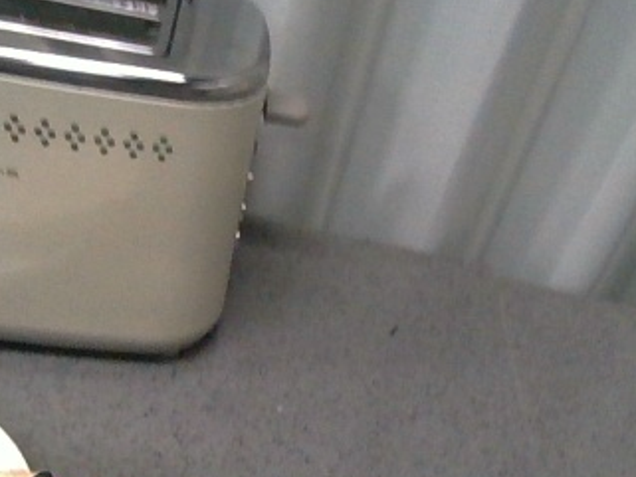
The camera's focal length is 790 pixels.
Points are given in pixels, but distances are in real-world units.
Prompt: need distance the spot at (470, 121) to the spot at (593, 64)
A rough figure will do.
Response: The segment joining the spot at (470, 121) and the spot at (593, 64) has a length of 105 mm.

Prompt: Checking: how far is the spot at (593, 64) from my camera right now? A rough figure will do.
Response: Measured from the camera, the spot at (593, 64) is 598 mm away.

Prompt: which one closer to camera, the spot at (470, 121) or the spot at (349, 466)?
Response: Of the spot at (470, 121) and the spot at (349, 466), the lower depth value goes to the spot at (349, 466).

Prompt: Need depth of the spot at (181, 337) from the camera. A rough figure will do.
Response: The photo places the spot at (181, 337) at a depth of 455 mm.

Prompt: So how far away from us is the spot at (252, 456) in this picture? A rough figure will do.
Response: Judging by eye, the spot at (252, 456) is 423 mm from the camera.

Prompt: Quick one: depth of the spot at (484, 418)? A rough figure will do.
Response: Relative to the camera, the spot at (484, 418) sits at a depth of 490 mm.

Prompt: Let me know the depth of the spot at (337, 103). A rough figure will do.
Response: From the viewpoint of this photo, the spot at (337, 103) is 634 mm away.

